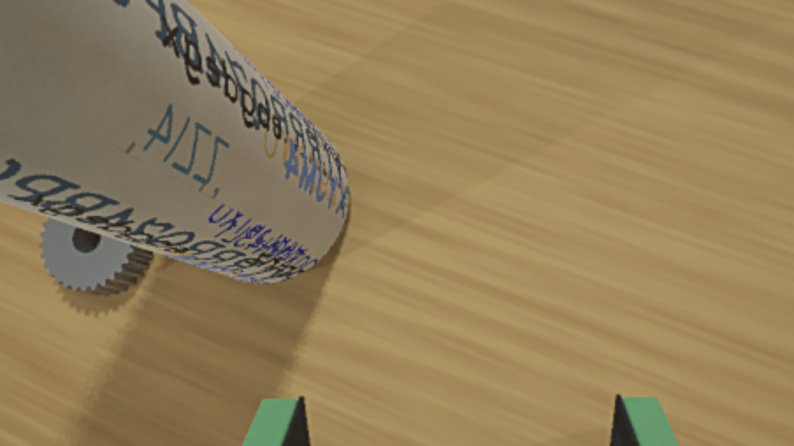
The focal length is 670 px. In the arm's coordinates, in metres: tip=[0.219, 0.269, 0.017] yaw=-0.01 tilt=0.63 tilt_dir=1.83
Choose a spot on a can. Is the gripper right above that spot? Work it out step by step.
Can: pixel (97, 90)
Spot straight below the gripper: (510, 419)
Offset right in the image ≈ -0.053 m
Offset up in the image ≈ 0.053 m
Image right, in the arm's axes = (cos(yaw), sin(yaw)) = (cos(-0.01), sin(-0.01)) = (1.000, -0.010)
Image up, in the arm's axes = (-sin(yaw), cos(yaw)) = (0.010, 1.000)
Move = offset right · image right + offset up · image up = -0.053 · (1.000, -0.010) + 0.053 · (0.010, 1.000) = (-0.052, 0.054) m
Goal = tip + move = (0.219, 0.269) + (-0.052, 0.054) = (0.167, 0.323) m
Length of the move = √((-0.052)² + 0.054²) = 0.075 m
Lined up (within 0.02 m)? 0.075 ≥ 0.02, so no
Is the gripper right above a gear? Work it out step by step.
Gear: pixel (90, 266)
Spot straight below the gripper: (510, 419)
Offset right in the image ≈ -0.131 m
Offset up in the image ≈ 0.047 m
Image right, in the arm's axes = (cos(yaw), sin(yaw)) = (cos(-0.01), sin(-0.01)) = (1.000, -0.010)
Image up, in the arm's axes = (-sin(yaw), cos(yaw)) = (0.010, 1.000)
Move = offset right · image right + offset up · image up = -0.131 · (1.000, -0.010) + 0.047 · (0.010, 1.000) = (-0.131, 0.048) m
Goal = tip + move = (0.219, 0.269) + (-0.131, 0.048) = (0.088, 0.317) m
Length of the move = √((-0.131)² + 0.048²) = 0.140 m
Lined up (within 0.02 m)? 0.140 ≥ 0.02, so no
